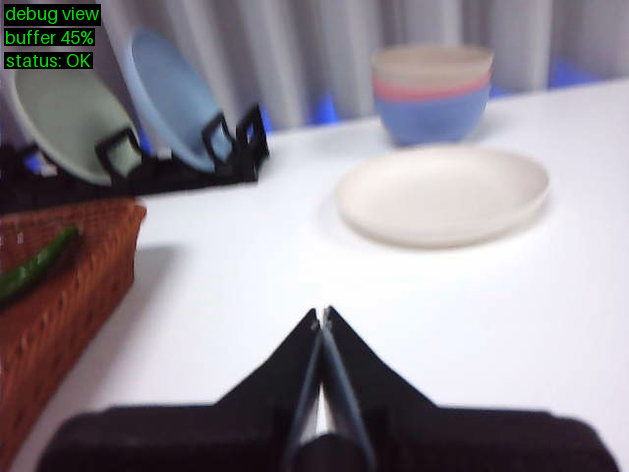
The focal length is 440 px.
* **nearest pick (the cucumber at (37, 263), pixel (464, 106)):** the cucumber at (37, 263)
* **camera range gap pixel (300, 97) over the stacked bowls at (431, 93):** 25 centimetres
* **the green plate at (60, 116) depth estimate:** 59 centimetres
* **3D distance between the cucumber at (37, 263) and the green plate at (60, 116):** 29 centimetres
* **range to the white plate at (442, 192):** 46 centimetres
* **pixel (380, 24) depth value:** 72 centimetres
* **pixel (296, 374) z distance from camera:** 9 centimetres
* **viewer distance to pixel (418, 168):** 51 centimetres
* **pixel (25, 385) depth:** 25 centimetres
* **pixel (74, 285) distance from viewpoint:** 29 centimetres
